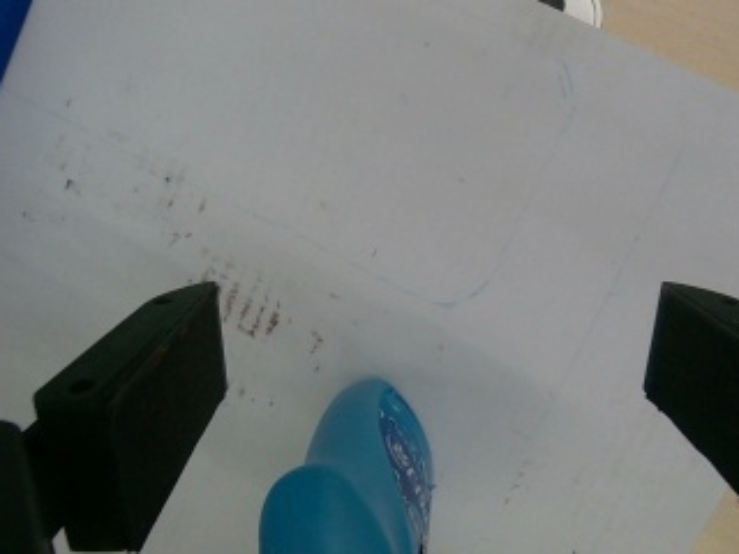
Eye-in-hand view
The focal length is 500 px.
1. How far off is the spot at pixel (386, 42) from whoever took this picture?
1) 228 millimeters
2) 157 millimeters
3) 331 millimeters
3
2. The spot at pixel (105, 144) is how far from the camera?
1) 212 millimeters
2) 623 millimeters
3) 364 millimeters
3
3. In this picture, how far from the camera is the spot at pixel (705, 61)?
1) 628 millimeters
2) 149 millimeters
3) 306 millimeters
3
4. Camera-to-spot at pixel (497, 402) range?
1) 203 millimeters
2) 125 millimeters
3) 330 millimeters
3
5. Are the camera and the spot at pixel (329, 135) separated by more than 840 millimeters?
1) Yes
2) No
2
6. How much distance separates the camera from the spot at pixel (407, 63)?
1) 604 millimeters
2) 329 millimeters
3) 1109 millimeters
2
